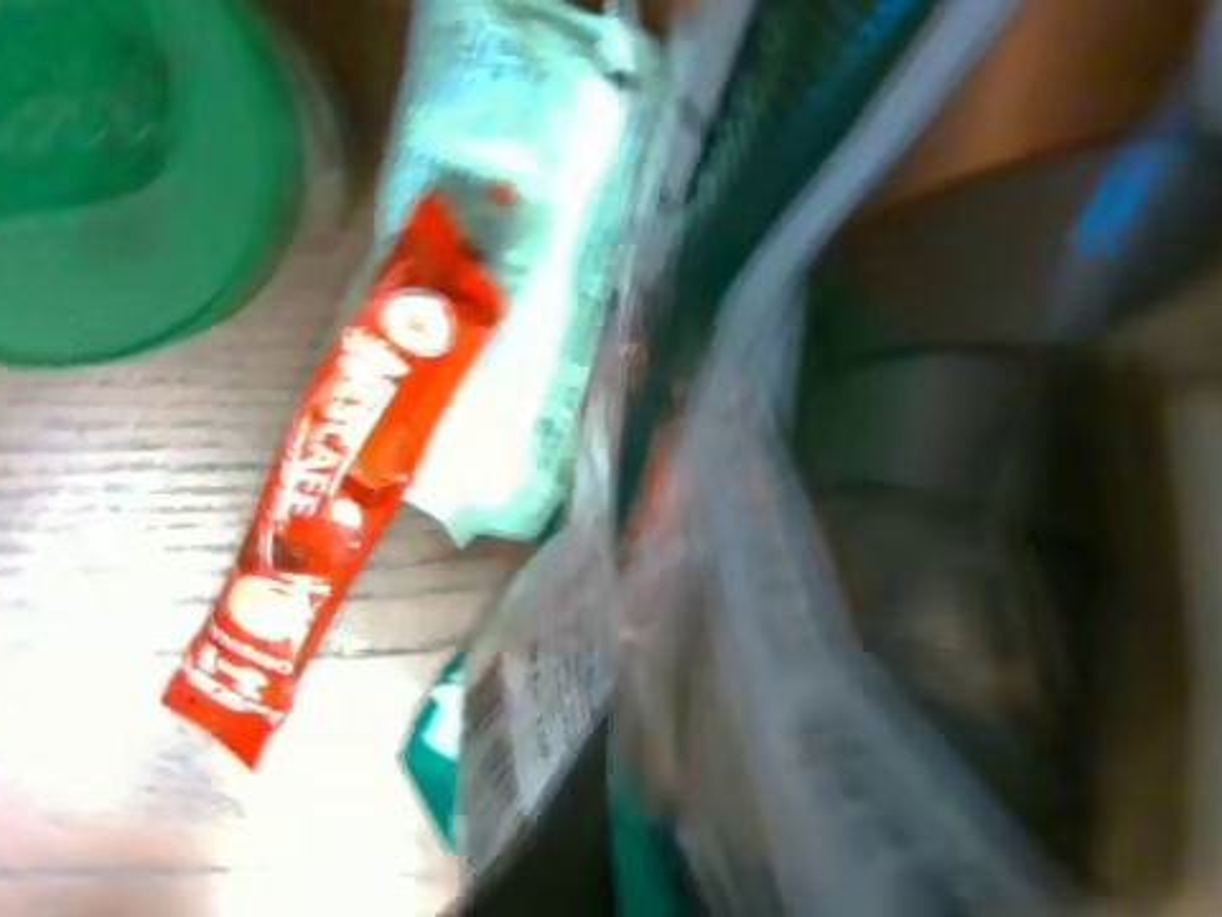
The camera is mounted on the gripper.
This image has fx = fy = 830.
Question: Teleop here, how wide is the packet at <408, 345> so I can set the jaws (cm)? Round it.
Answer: 3 centimeters

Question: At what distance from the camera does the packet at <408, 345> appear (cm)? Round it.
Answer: 18 centimeters

